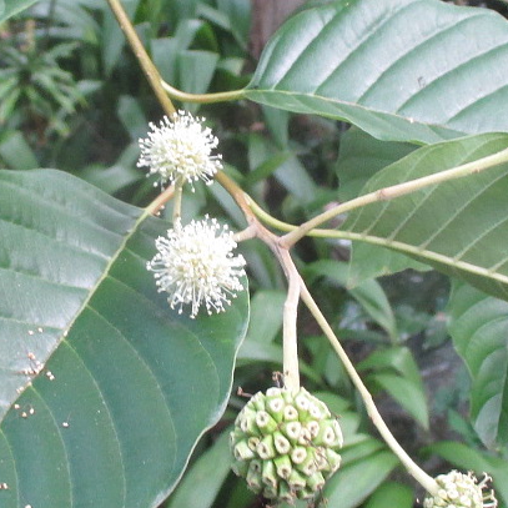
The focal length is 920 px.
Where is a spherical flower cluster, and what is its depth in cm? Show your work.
Pixel: (286, 444)
Edge pixels: (283, 387), (287, 499)
Span in pixels = √((287 − 283)² + (499 − 387)²) = 112 px
True span ≈ 2.8 cm
Distance from the camera = focal length × true span ÷ span in pixels = 920 × 2.8 ÷ 112 = 23.0 cm
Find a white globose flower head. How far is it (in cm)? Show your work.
Pixel: (197, 266)
Edge pixels: (187, 222), (211, 312)
Span in pixels = √((211 − 187)² + (312 − 222)²) = 93 px
True span ≈ 2.5 cm
Distance from the camera = focal length × true span ÷ span in pixels = 920 × 2.5 ÷ 93 = 24.7 cm
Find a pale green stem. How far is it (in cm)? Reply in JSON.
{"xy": [412, 189], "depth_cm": 22.4}
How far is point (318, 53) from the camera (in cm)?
28.9
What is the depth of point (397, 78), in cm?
27.9
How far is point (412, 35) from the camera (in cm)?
28.5
